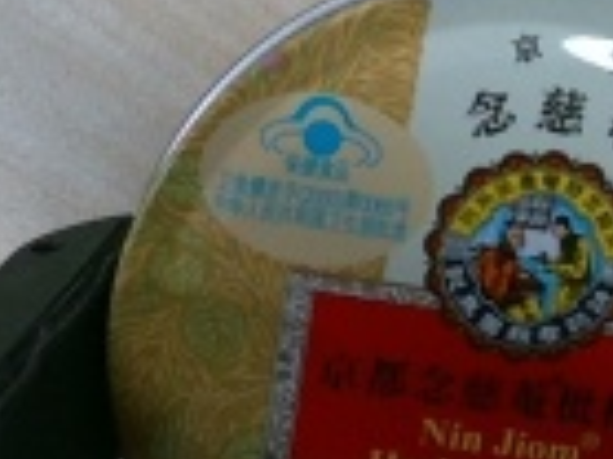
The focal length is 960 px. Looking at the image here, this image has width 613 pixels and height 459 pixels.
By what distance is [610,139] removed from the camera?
0.213 ft

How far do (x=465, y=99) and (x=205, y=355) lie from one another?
0.088ft

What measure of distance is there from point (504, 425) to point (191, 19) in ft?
0.180

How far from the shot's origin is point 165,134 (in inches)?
4.14

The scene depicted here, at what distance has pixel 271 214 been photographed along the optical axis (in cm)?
6.9

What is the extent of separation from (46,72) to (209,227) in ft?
0.142

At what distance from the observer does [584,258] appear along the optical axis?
0.220ft

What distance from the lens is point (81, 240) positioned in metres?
0.084

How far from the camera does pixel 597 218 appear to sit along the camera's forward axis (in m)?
0.066

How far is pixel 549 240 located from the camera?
0.220 feet

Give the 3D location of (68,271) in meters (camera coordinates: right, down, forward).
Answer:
(-0.019, 0.003, 0.079)

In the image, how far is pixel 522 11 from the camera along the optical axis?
0.064m

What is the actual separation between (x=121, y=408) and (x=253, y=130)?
2.4cm

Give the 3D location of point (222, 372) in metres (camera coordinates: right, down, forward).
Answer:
(-0.006, 0.011, 0.072)

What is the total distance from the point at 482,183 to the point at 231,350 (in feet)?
0.073

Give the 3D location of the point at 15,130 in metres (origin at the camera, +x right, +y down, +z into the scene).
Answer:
(-0.031, -0.011, 0.106)

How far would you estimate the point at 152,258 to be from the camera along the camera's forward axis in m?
0.071
